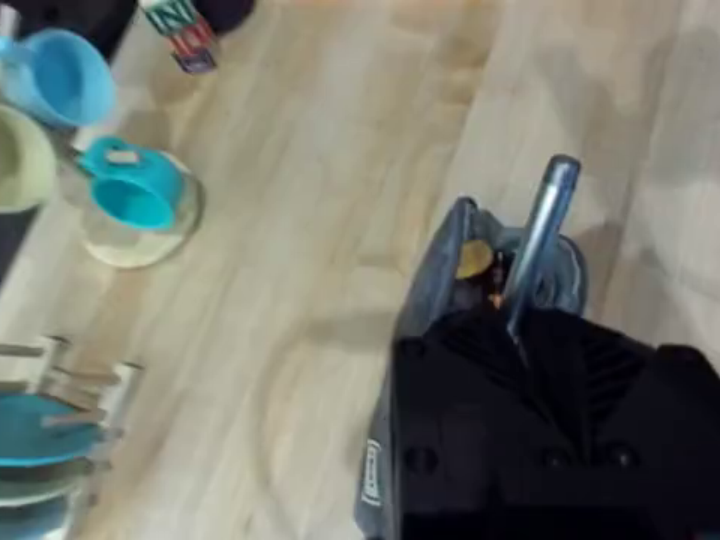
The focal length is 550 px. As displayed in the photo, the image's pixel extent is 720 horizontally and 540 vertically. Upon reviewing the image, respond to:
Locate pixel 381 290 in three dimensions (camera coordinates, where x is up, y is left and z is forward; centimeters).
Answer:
(-1.5, -1.7, 40.8)

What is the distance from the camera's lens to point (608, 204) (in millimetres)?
399

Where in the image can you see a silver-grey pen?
(543, 225)

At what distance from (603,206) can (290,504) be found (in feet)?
1.02

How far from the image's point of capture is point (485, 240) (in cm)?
37.5

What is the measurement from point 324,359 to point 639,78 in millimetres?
325

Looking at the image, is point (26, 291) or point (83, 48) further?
point (26, 291)

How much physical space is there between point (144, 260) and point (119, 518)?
0.19 meters

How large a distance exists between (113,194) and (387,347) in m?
0.22

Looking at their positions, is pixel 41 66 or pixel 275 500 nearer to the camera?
pixel 41 66

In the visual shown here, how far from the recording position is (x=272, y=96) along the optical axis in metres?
0.46

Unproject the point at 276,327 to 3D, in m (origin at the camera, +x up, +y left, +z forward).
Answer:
(-0.043, 0.062, 0.413)

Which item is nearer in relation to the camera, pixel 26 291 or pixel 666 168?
pixel 666 168

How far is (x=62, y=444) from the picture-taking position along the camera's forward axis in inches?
13.65

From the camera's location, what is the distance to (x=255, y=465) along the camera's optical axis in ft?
1.28

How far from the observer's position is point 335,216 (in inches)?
16.81

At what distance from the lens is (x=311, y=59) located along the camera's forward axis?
0.47 m

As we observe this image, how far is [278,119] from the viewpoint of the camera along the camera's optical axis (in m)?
0.46
